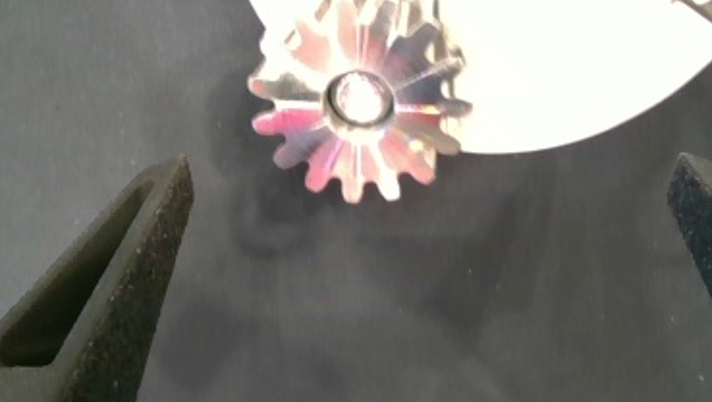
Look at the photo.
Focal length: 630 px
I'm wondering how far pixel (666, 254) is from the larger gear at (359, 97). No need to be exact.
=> Approximately 12 cm.
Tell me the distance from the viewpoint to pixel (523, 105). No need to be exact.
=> Approximately 17 cm.
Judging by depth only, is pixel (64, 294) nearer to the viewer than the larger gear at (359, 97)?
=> Yep.
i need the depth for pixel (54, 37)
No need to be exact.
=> Approximately 18 cm.
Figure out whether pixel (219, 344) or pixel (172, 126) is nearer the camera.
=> Pixel (172, 126).
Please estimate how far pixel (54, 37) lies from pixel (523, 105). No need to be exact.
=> Approximately 13 cm.
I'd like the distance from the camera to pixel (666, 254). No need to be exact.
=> Approximately 20 cm.
